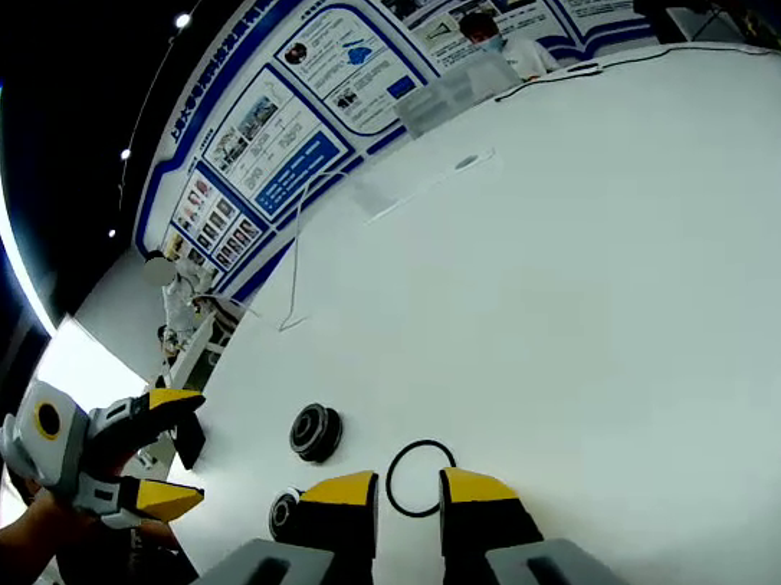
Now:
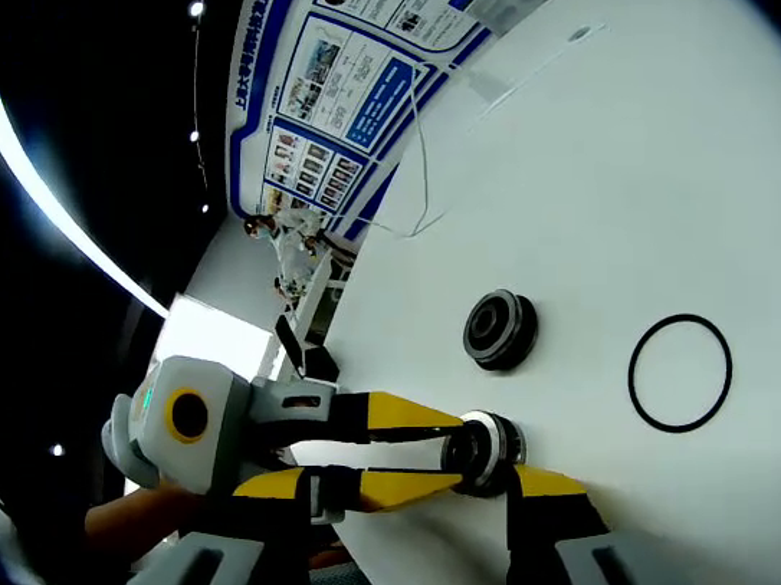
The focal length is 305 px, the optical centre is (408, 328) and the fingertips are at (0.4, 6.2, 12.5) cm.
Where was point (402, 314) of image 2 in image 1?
[258, 402]
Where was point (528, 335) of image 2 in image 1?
[332, 438]
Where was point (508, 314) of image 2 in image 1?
[318, 422]
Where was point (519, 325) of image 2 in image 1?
[324, 431]
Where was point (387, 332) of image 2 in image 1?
[245, 415]
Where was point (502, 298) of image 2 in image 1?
[316, 410]
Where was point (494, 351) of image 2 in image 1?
[307, 447]
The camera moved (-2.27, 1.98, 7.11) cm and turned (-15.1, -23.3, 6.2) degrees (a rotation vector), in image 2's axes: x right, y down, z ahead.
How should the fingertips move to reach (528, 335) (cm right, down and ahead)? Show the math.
In image 1: (332, 438)
Lens distortion: too large to triangulate
Estimated depth ≈ 14.6 cm
Right of the camera ≈ 6.1 cm
Down from the camera ≈ 0.4 cm
Offset = (right, down, depth) − fingertips = (6.1, 0.4, 14.6) − (0.4, 6.2, 12.5) = (5.7, -5.8, 2.1) cm
Would the fingertips close on that exact spot? no
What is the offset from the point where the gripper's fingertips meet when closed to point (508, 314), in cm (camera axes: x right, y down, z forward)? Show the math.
In image 1: (318, 422)
Lens distortion: too large to triangulate
Estimated depth ≈ 15.0 cm
Right of the camera ≈ 5.1 cm
Down from the camera ≈ -0.7 cm
Offset = (right, down, depth) − fingertips = (5.1, -0.7, 15.0) − (0.4, 6.2, 12.5) = (4.7, -6.9, 2.5) cm
Would the fingertips close on that exact spot? no
